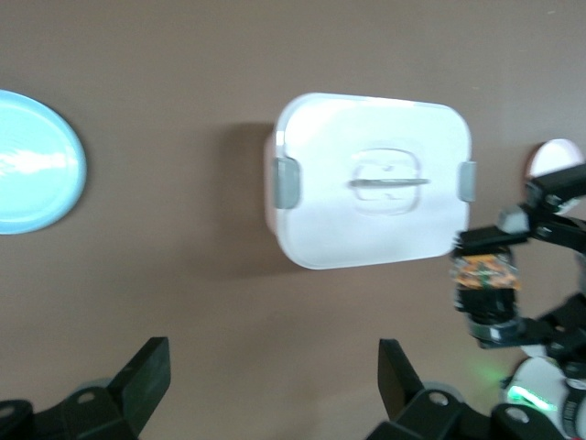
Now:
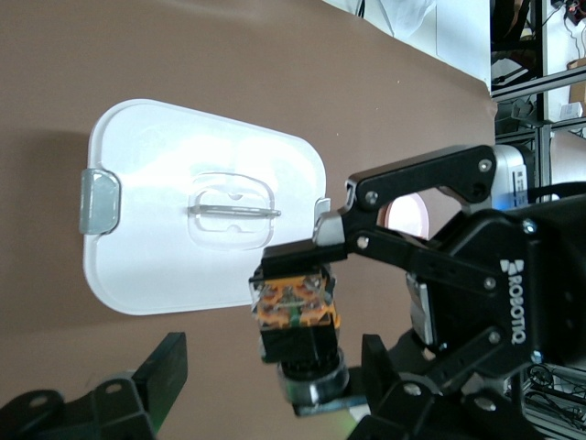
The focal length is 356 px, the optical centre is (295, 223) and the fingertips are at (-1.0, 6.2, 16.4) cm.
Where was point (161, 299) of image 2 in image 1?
[333, 257]
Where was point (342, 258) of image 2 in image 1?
[523, 240]
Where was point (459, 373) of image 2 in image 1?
out of view
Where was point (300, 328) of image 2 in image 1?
[490, 290]
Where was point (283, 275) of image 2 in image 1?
[476, 253]
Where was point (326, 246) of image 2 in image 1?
[513, 234]
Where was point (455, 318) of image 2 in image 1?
out of view
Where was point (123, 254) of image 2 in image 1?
[306, 223]
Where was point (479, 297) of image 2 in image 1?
out of view
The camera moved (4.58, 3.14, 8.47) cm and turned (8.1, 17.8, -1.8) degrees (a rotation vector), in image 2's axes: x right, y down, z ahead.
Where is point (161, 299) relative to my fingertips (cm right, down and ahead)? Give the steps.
Match in image 1: (333, 257)
Lens distortion: small
Corrected for the turn = (333, 257) rotated by (-8.1, -17.8, 1.8) degrees = (219, 310)
Disparity in x = 219 − 161 = 58 px
Pixels from centre = 219 − 295 = -76 px
Depth = (focal length × move right − pixels from centre × move ahead) / disparity = (356 × 4.58 − (-76) × 8.47) / 58 = (1630.48 − (-643.72)) / 58 = 2274.2 / 58 = 39.2 cm
Right of the camera = (x − centre x) × depth / focal length = (161 − 295) × 39.2 / 356 = -14.8 cm
Down from the camera = (y − centre y) × depth / focal length = (299 − 223) × 39.2 / 356 = 8.4 cm
From the fingertips = (right, down, depth) − fingertips = (-14.8, 8.4, 39.2) − (-1.0, 6.2, 16.4) = (-13.8, 2.2, 22.8) cm
Between the fingers? no
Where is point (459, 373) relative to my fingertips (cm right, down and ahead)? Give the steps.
Match in image 1: out of view, so can't triangulate
Depth by eye ≈ 16.0 cm
Right of the camera = (x − centre x) × depth / focal length = (459 − 295) × 16.0 / 356 = 7.4 cm
Down from the camera = (y − centre y) × depth / focal length = (373 − 223) × 16.0 / 356 = 6.7 cm
From the fingertips = (right, down, depth) − fingertips = (7.4, 6.7, 16.0) − (-1.0, 6.2, 16.4) = (8.4, 0.5, -0.4) cm
Between the fingers? no
